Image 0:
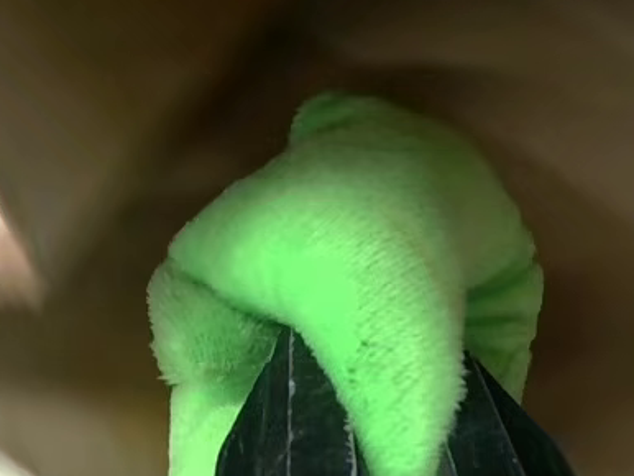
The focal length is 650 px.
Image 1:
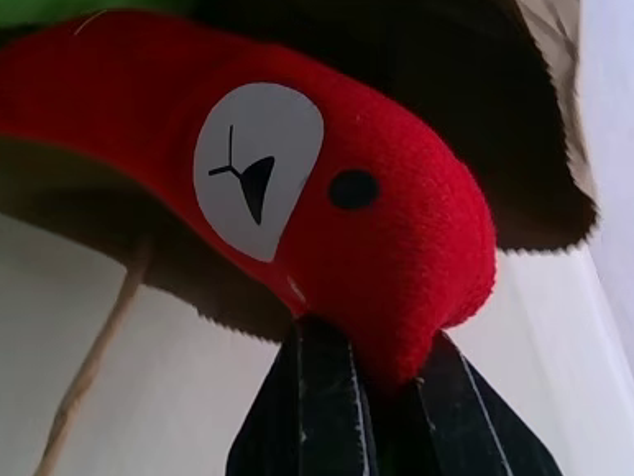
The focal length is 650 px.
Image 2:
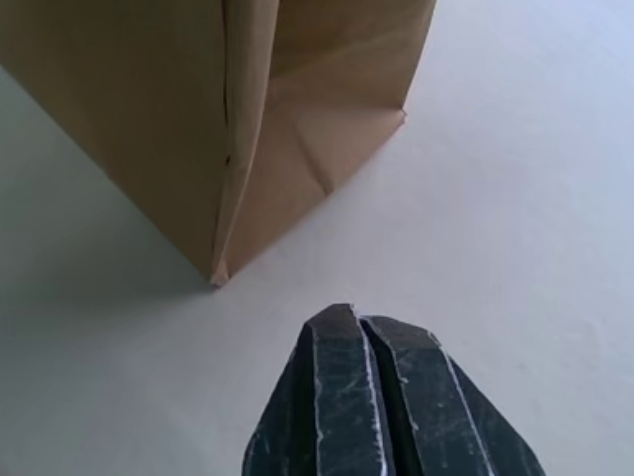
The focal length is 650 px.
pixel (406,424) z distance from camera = 0.066 meters.
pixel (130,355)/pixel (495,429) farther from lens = Pixel (130,355).
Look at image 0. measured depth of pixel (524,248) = 0.112 meters.
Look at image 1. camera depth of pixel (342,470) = 0.061 meters.
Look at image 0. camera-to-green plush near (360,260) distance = 0.069 meters.
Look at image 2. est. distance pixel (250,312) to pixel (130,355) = 0.041 meters.
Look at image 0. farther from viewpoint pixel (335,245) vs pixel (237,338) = Pixel (237,338).
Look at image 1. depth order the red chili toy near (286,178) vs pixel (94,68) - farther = Pixel (94,68).
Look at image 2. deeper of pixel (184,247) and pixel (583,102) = Pixel (583,102).
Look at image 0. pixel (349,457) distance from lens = 0.061 meters.
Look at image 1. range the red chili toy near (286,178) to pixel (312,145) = 0.006 meters.
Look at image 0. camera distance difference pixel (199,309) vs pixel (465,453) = 0.030 meters.
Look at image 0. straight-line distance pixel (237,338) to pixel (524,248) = 0.052 meters.
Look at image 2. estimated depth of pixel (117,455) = 0.195 meters.
